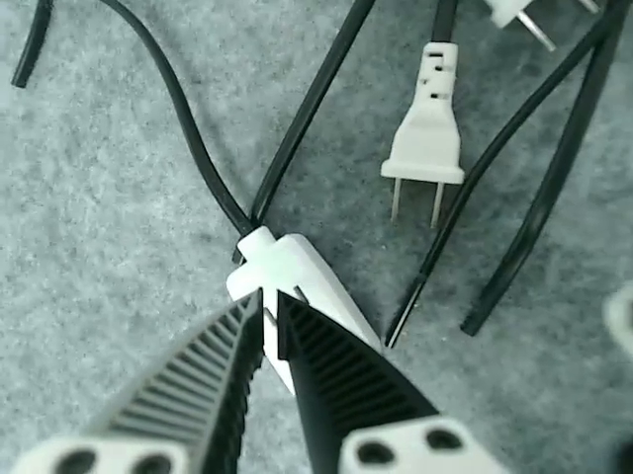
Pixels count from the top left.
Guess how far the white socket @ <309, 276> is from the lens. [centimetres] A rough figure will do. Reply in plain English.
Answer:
The camera is 13 cm from the white socket @ <309, 276>.
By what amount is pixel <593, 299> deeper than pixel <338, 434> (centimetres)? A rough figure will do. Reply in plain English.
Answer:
Looks like 6 cm.
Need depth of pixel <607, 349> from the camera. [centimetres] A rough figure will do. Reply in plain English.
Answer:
Roughly 13 cm.
